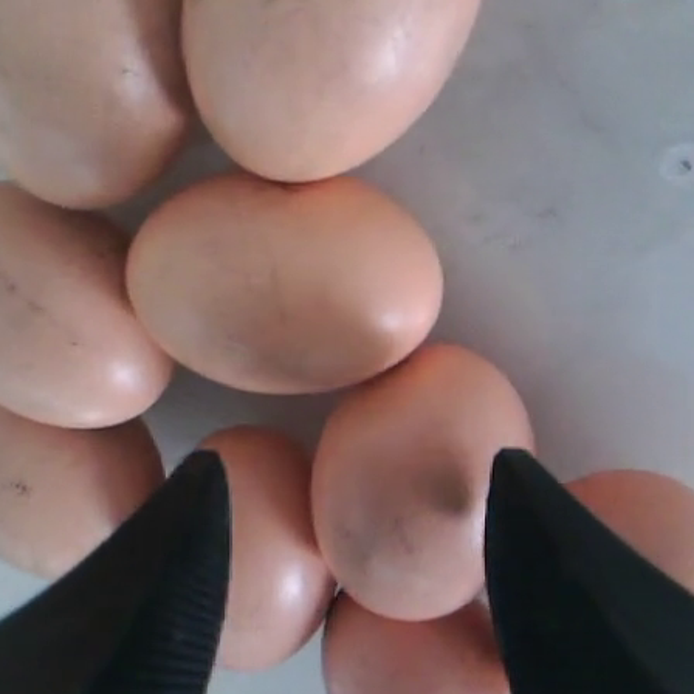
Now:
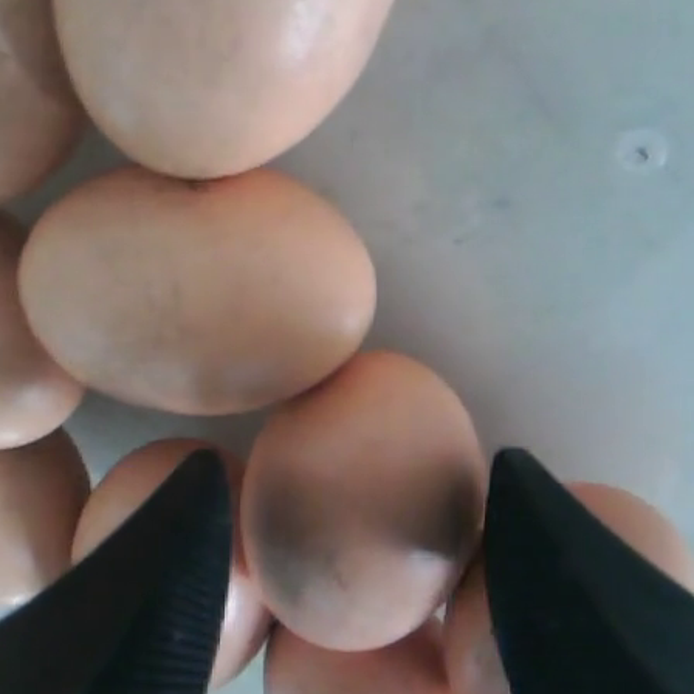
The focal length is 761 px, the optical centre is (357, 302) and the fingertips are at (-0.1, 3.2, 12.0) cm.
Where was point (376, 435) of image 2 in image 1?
[436, 419]
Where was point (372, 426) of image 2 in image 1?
[433, 411]
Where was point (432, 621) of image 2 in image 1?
[480, 600]
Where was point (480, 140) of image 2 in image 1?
[537, 153]
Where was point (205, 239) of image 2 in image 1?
[298, 234]
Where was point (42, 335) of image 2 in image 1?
[146, 320]
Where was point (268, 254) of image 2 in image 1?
[350, 251]
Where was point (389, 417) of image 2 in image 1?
[449, 403]
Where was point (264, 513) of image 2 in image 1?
[332, 489]
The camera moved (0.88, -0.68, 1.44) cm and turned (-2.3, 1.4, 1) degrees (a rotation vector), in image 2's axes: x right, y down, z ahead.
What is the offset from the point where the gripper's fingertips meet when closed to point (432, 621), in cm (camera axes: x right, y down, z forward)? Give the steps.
In image 1: (480, 600)
Lens distortion: small
With the camera's turn undone = (480, 600) rotated by (2.3, -1.4, -1) degrees = (464, 562)
Disparity in y = 562 - 621 = -59 px
Pixels from centre = 562 - 302 = 260 px
Depth = (focal length * move down - pixels from centre * move ahead) / disparity = (761 * (-0.68) - 260 * 1.44) / (-59) = (-517.48 - 374.4) / (-59) = -891.88 / (-59) = 15.1 cm
Right of the camera = (x - centre x) * depth / focal length = (432 - 357) * 15.1 / 761 = 1.5 cm
Down from the camera = (y - centre y) * depth / focal length = (621 - 302) * 15.1 / 761 = 6.3 cm
From the fingertips = (right, down, depth) - fingertips = (1.5, 6.3, 15.1) - (-0.1, 3.2, 12.0) = (1.6, 3.1, 3.1) cm
Would the fingertips close on that exact spot? no
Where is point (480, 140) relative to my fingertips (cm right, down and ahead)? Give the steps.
In image 1: (537, 153)
Lens distortion: small
With the camera's turn undone = (537, 153) rotated by (2.3, -1.4, -1) degrees = (516, 119)
Disparity in x = 516 - 480 = 36 px
Pixels from centre = 516 - 357 = 159 px
Depth = (focal length * move right - pixels from centre * move ahead) / disparity = (761 * 0.88 - 159 * 1.44) / 36 = (669.68 - 228.96) / 36 = 440.72 / 36 = 12.2 cm
Right of the camera = (x - centre x) * depth / focal length = (480 - 357) * 12.2 / 761 = 2.0 cm
Down from the camera = (y - centre y) * depth / focal length = (140 - 302) * 12.2 / 761 = -2.6 cm
From the fingertips = (right, down, depth) - fingertips = (2.0, -2.6, 12.2) - (-0.1, 3.2, 12.0) = (2.1, -5.8, 0.2) cm
Would the fingertips close on that exact spot? no
